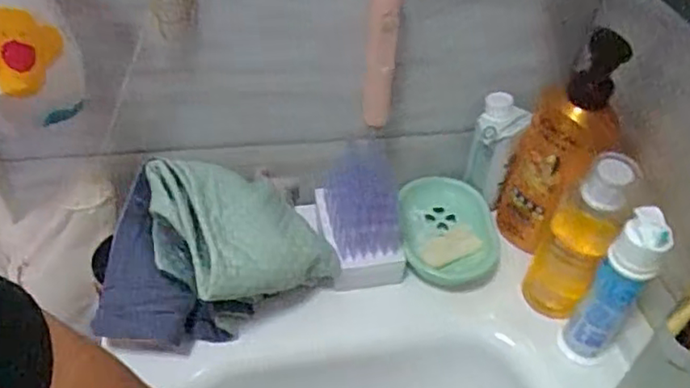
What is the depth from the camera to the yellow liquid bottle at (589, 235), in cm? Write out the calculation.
Edges: (626, 156), (536, 312)
Actual span across the line of sight ≈ 16.2 cm
Span in the image = √((626 − 536)² + (312 − 156)²) = 180 px
Focal length ≈ 610 px
Distance = focal length × actual span / span in the image = 610 × 16.2 / 180 = 54.9 cm
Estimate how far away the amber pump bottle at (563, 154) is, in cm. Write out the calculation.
Edges: (632, 50), (496, 221)
Actual span across the line of sight ≈ 21.1 cm
Span in the image = √((632 − 496)² + (221 − 50)²) = 218 px
Distance = focal length × actual span / span in the image = 610 × 21.1 / 218 = 59.0 cm
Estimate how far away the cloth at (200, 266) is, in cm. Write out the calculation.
Edges: (106, 262), (339, 262)
Actual span across the line of sight ≈ 21.3 cm
Span in the image = 339 − 106 = 233 px
Distance = focal length × actual span / span in the image = 610 × 21.3 / 233 = 55.8 cm
